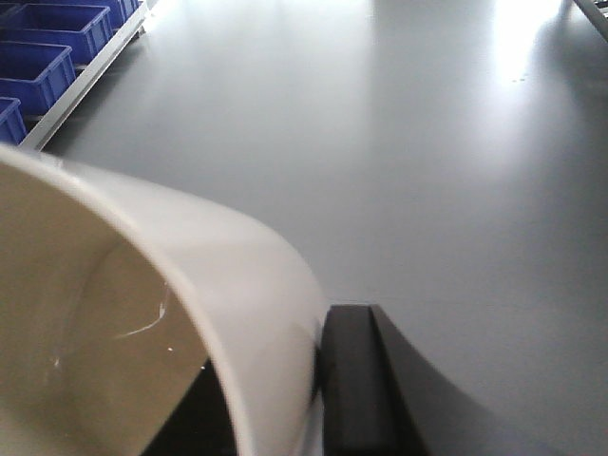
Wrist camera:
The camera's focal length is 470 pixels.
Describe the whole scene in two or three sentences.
A pale object with a thick rounded rim and a tan hollow inside fills the lower left, very close to the camera, with dark gripper parts beside it. Behind it is a broad, smooth grey surface with bright reflections near the top. Blue bins sit beyond a light edge in the upper left corner.

The point near (218, 257): more than 20 cm from the lens or not?
Nope

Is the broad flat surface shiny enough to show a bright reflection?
Yes, near the top right.

Estimate the camera's range to the point at (380, 53). In cm, please. No need to be exact.
Approximately 235 cm

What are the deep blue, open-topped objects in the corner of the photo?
They are blue plastic bins.

